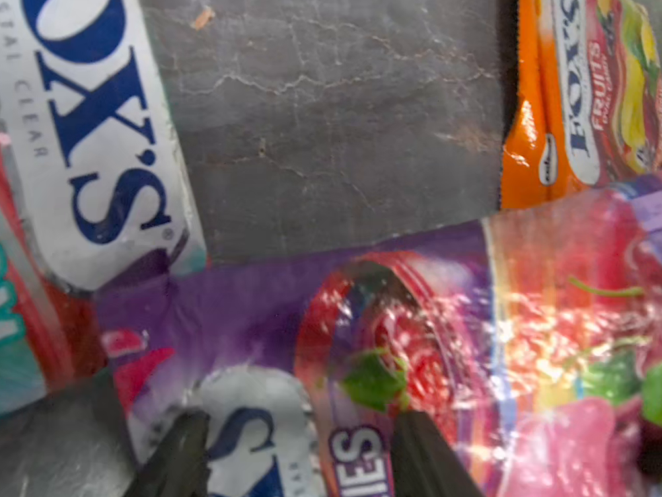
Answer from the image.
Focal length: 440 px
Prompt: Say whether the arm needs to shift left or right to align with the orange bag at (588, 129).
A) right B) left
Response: A

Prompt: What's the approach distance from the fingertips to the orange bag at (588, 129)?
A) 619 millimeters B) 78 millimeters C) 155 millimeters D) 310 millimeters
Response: C

